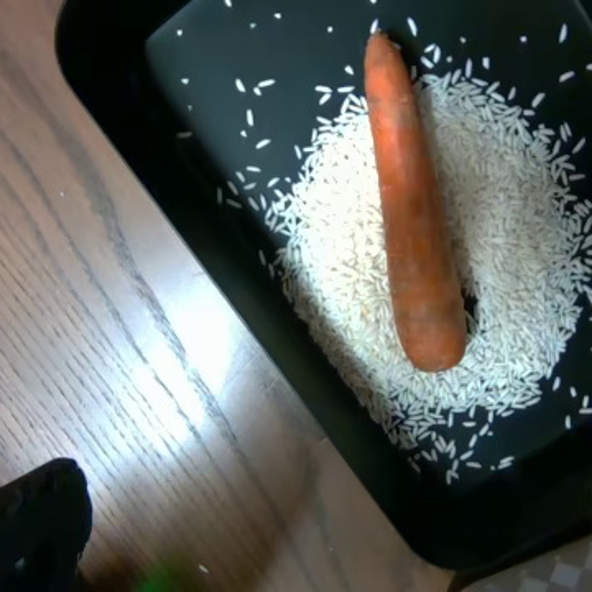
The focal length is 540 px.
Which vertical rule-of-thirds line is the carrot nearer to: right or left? right
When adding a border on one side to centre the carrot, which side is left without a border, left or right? left
